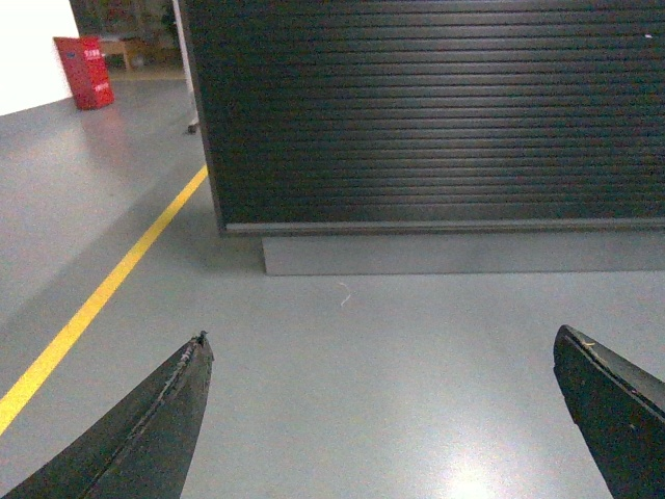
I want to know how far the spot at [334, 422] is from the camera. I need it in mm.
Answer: 769 mm
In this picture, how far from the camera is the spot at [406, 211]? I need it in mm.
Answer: 1008 mm
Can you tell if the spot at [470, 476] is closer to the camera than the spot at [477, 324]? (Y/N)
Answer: Y
